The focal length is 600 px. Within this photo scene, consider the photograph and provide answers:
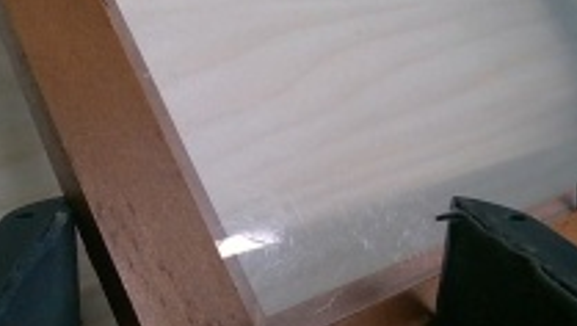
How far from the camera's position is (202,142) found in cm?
14.9

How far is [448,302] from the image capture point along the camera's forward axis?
95 millimetres

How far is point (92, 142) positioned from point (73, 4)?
28mm

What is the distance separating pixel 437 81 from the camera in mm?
214

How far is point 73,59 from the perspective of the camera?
98mm

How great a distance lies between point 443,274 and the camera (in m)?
0.094

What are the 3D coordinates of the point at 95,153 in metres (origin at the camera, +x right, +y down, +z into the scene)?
(-0.030, -0.002, 0.091)

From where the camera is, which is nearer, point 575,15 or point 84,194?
point 84,194

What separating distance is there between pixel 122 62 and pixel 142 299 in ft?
0.141

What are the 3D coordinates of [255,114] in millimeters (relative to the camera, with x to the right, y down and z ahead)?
(-9, -13, 162)

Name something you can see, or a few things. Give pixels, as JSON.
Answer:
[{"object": "wood-framed clear lid", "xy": [398, 87]}]

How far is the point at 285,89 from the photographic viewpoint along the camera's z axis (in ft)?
0.564

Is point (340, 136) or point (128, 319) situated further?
point (340, 136)

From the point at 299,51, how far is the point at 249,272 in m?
0.070

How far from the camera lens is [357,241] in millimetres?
168

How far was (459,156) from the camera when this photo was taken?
0.680 feet

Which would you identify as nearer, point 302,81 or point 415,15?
point 302,81
